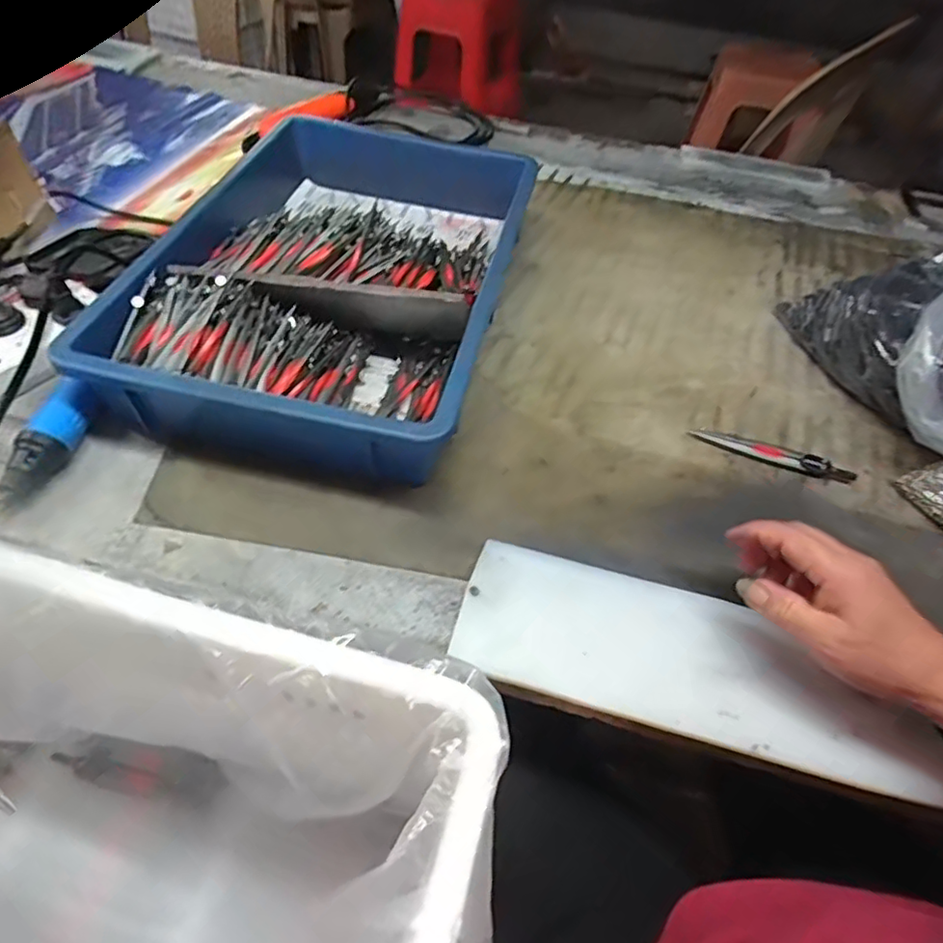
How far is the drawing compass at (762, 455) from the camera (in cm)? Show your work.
Opposite edges: (688, 434), (857, 477)
Physical size ≈ 14.5 cm
Apparent size = √((857 − 688)² + (477 − 434)²) = 174 px
Focal length ≈ 600 px
Distance from the camera = focal length × physical size ÷ apparent size = 600 × 14.5 ÷ 174 = 50.0 cm
